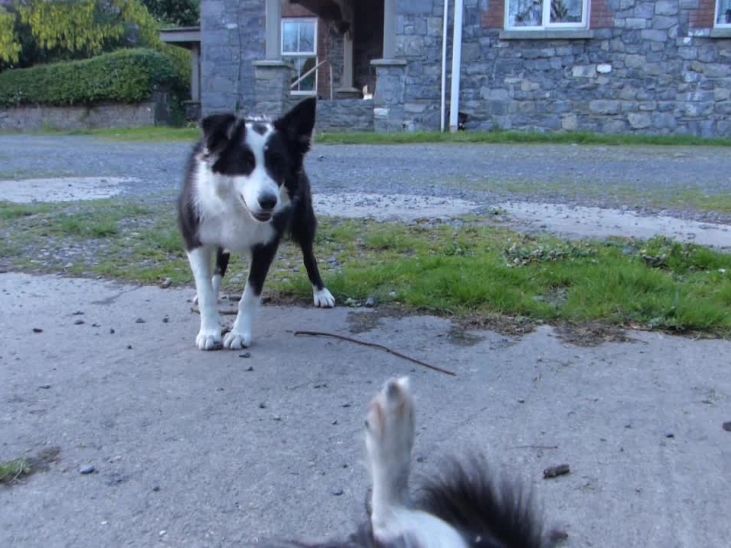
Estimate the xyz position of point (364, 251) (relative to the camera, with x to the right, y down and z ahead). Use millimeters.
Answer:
(-8, -154, 5036)

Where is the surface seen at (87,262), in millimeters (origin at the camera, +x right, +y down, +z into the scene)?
(-1760, -75, 4623)

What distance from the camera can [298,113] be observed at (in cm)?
339

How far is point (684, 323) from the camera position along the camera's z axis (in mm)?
3316

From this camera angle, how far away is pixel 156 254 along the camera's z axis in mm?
4953

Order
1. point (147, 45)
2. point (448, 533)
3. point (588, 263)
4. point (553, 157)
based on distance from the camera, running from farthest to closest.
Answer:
point (147, 45), point (553, 157), point (588, 263), point (448, 533)

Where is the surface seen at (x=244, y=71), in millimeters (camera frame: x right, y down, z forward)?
(-3019, -5042, 18224)

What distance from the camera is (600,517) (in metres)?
1.80

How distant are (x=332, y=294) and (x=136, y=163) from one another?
319 inches

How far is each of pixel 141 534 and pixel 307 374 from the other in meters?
1.13

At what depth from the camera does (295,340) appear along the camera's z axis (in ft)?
10.7

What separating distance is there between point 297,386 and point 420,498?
1.43 meters

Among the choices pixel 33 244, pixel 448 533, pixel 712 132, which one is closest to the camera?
pixel 448 533

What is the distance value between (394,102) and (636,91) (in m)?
5.06

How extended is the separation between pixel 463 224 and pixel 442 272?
1799 mm

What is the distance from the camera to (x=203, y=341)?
3.15 m

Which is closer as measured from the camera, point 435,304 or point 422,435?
point 422,435

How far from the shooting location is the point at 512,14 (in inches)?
615

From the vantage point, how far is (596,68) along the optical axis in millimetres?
15314

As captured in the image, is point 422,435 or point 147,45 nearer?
point 422,435

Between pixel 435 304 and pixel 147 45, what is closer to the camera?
pixel 435 304

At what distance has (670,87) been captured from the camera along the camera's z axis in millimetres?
15124

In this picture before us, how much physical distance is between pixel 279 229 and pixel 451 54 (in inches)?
523
